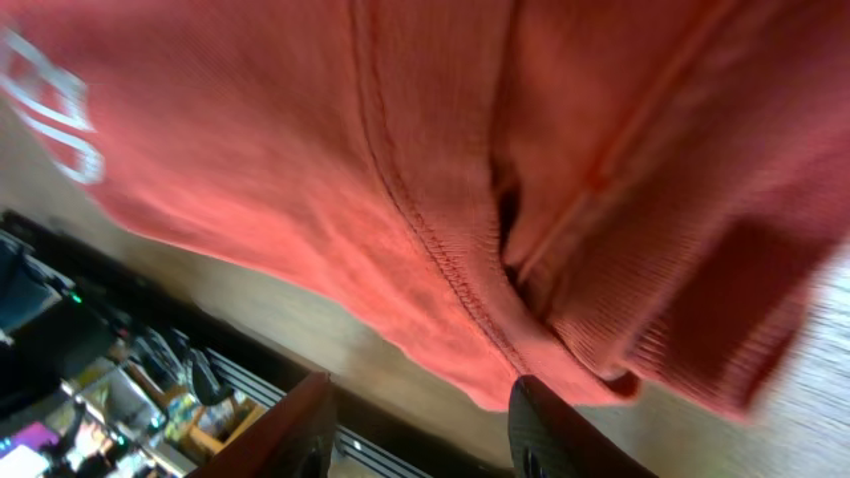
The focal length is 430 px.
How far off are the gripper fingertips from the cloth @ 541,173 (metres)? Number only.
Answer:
0.063
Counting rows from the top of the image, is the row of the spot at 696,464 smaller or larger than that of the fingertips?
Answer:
larger
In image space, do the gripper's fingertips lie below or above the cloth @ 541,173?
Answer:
below
